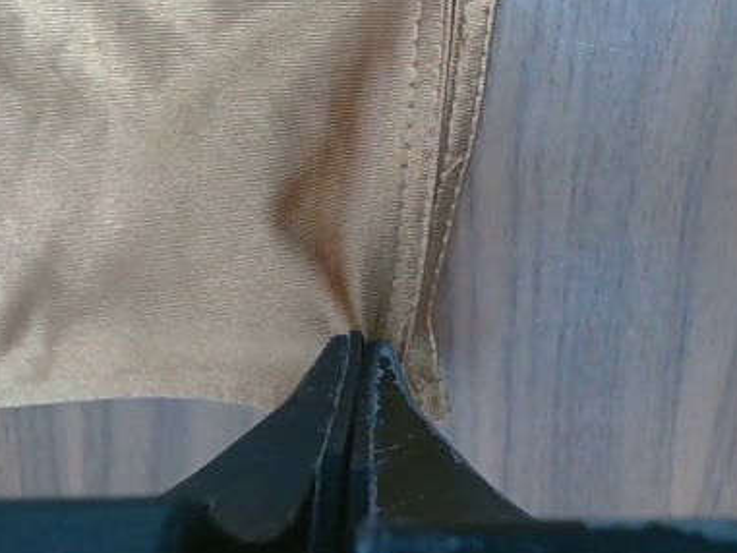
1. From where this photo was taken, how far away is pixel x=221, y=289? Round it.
The range from the camera to pixel x=221, y=289 is 16 centimetres.
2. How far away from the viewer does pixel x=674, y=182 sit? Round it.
Relative to the camera, pixel x=674, y=182 sits at a depth of 15 centimetres.
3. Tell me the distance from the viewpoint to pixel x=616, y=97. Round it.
Pixel x=616, y=97 appears at a camera distance of 15 centimetres.
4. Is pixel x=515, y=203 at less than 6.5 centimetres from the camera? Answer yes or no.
No.
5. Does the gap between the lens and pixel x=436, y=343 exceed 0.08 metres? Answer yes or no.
Yes.
